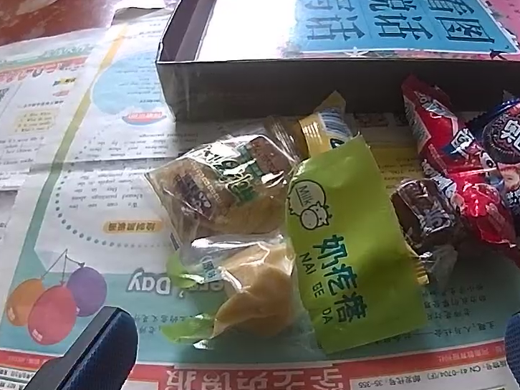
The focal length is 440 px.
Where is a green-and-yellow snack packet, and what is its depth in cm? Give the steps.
Location: (356, 270)
Opposite edges: (309, 158), (382, 338)
Apparent size = √((382 − 309)² + (338 − 158)²) = 194 px
Real size ≈ 7.4 cm
Distance from the camera = focal length × real size / apparent size = 440 × 7.4 / 194 = 16.8 cm
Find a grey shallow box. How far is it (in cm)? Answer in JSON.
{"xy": [236, 86], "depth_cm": 23.3}
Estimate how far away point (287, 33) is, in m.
0.300
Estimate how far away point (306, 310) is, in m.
0.165
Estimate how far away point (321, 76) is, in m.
0.230
